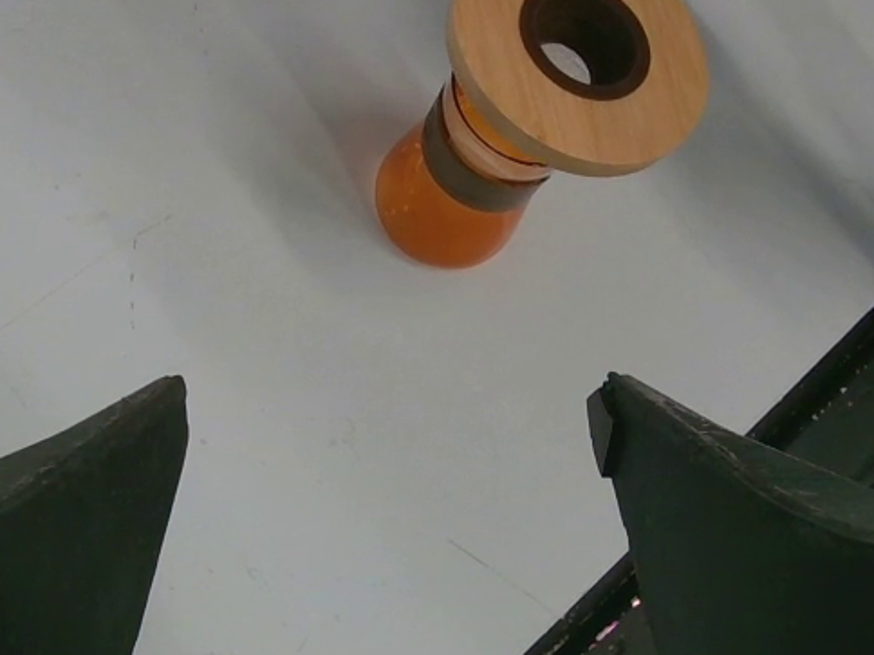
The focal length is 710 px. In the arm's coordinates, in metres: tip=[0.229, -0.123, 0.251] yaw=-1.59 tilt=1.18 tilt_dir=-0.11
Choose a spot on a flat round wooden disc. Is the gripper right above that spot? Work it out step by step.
Flat round wooden disc: at (513, 4)
Spot straight below the gripper: (297, 466)
Offset right in the image ≈ 0.072 m
Offset up in the image ≈ 0.181 m
Image right, in the arm's axes = (cos(yaw), sin(yaw)) = (cos(-1.59), sin(-1.59)) = (-0.019, -1.000)
Image up, in the arm's axes = (-sin(yaw), cos(yaw)) = (1.000, -0.019)
Move = offset right × image right + offset up × image up = 0.072 × (-0.019, -1.000) + 0.181 × (1.000, -0.019) = (0.180, -0.075) m
New position = tip + move = (0.229, -0.123) + (0.180, -0.075) = (0.409, -0.198) m
Distance to move = √(0.180² + (-0.075)²) = 0.195 m
Lined up (within 0.02 m)? 0.195 ≥ 0.02, so no
